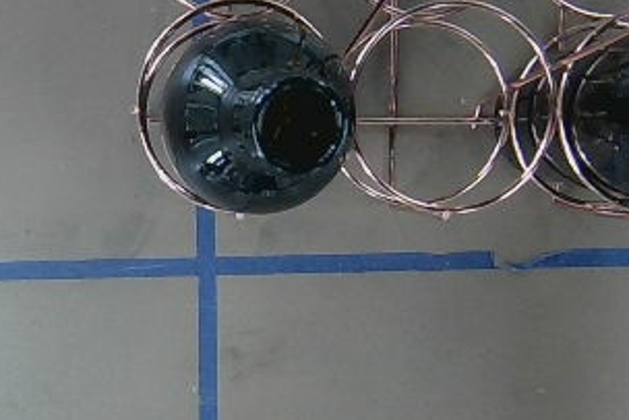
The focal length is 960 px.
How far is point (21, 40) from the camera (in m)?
0.492
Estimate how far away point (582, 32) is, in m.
0.487
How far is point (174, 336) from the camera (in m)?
0.509
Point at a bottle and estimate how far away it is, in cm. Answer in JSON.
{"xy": [257, 92], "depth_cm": 25.4}
